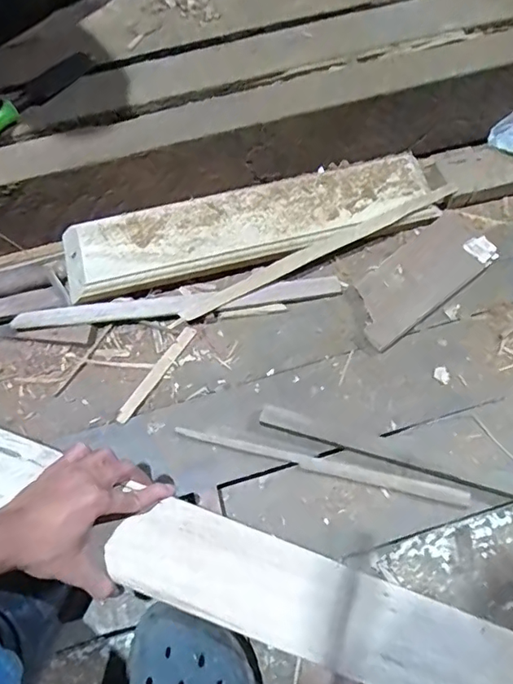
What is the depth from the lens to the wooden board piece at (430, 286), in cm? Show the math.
Edge pixels: (365, 334), (485, 236)
Physical size across the view ≈ 19.2 cm
Size in the image = √((485 − 365)² + (334 − 236)²) = 155 px
Focal length ≈ 510 px
Depth = focal length × physical size / size in the image = 510 × 19.2 / 155 = 63.2 cm
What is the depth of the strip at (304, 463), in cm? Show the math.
Edge pixels: (174, 430), (470, 500)
Physical size across the view ≈ 33.1 cm
Size in the image = √((470 − 174)² + (500 − 430)²) = 304 px
Depth = focal length × physical size / size in the image = 510 × 33.1 / 304 = 55.5 cm
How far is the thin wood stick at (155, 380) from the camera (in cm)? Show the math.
Edge pixels: (192, 327), (118, 423)
Physical size across the view ≈ 14.4 cm
Size in the image = √((192 − 118)² + (423 − 327)²) = 121 px
Depth = focal length × physical size / size in the image = 510 × 14.4 / 121 = 60.7 cm
